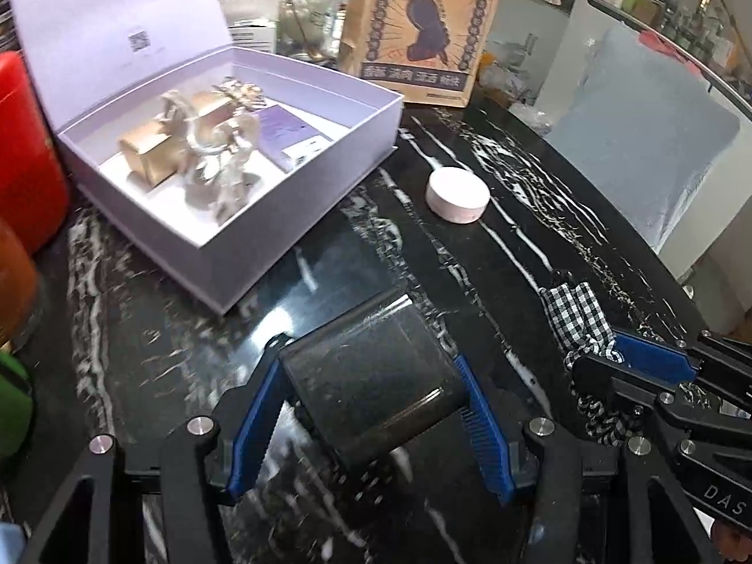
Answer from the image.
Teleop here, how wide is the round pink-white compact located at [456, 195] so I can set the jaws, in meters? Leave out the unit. 0.050
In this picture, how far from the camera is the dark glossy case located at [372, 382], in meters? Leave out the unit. 0.094
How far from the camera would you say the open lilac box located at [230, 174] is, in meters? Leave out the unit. 0.217
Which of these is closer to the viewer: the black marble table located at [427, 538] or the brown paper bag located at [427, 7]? black marble table
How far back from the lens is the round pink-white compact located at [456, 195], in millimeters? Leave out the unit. 262
